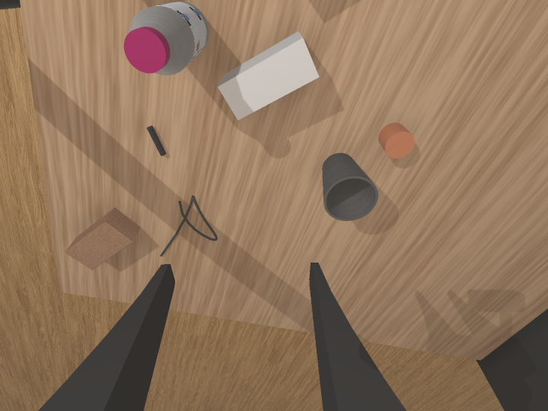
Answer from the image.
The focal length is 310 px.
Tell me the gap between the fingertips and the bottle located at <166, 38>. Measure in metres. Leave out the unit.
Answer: 0.217
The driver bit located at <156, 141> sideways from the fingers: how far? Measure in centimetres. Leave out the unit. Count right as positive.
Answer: -14.0
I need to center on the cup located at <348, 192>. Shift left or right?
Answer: right
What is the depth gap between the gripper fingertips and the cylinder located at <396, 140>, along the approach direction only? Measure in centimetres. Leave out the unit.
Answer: 29.3
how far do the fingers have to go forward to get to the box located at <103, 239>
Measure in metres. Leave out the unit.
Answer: 0.281
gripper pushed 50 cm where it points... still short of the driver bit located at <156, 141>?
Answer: nope
